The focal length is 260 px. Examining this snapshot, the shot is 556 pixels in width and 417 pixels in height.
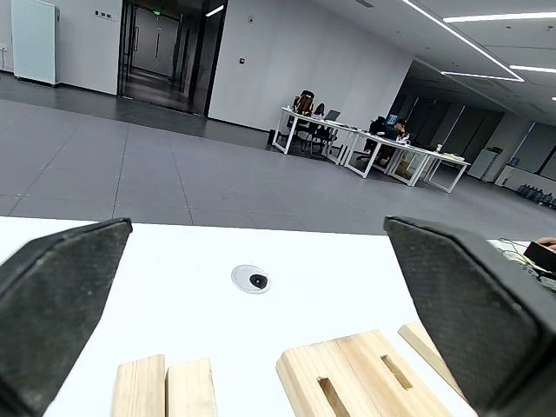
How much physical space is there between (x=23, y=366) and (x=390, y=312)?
45.2cm

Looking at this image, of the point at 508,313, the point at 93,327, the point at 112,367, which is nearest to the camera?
the point at 508,313

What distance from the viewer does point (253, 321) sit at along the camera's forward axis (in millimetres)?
319

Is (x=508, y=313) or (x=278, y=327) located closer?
(x=508, y=313)

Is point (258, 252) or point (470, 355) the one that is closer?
point (470, 355)

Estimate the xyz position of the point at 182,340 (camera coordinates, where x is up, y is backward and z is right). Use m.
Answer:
(-0.126, -0.272, -0.094)

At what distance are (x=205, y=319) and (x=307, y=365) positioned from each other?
0.123 meters

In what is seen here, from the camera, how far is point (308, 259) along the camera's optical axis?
49.3 cm

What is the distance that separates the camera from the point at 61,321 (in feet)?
0.205

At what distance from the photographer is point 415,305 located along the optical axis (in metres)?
0.081

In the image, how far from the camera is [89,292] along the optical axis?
7.4 centimetres

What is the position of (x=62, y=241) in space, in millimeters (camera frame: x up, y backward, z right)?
(-6, -63, -51)

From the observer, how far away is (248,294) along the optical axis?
36.0cm

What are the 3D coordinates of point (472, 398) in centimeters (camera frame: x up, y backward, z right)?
(-4.1, -5.9, 4.5)

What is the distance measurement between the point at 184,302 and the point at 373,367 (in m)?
0.223

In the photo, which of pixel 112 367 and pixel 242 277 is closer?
pixel 112 367

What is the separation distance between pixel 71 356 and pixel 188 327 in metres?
0.240

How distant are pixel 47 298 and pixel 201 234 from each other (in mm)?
412

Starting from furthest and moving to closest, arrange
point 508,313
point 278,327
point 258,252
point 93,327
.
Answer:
point 258,252, point 278,327, point 93,327, point 508,313

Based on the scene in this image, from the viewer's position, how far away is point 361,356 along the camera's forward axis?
288 mm

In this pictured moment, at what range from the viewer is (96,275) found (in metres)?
0.077

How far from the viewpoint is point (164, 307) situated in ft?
0.995

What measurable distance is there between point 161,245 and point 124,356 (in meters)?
0.186
